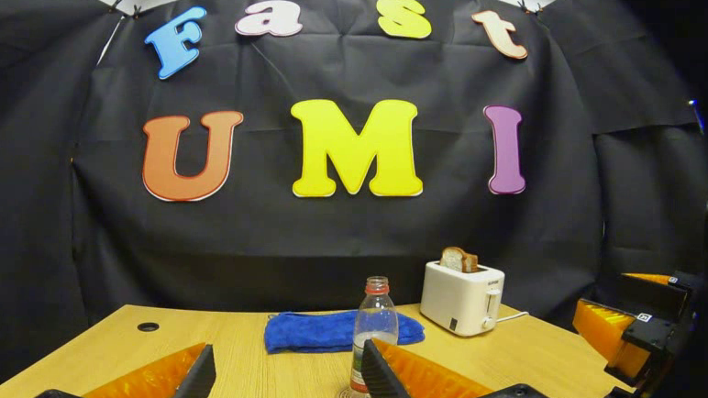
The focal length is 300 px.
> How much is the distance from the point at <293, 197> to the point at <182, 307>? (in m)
~0.46 metres.
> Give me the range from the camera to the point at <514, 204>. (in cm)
~78 centimetres.
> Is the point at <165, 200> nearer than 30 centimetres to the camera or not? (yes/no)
No.
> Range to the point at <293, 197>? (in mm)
~731 millimetres.
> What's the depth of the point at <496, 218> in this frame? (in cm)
~79 centimetres.
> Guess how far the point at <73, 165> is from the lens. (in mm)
~571 millimetres.
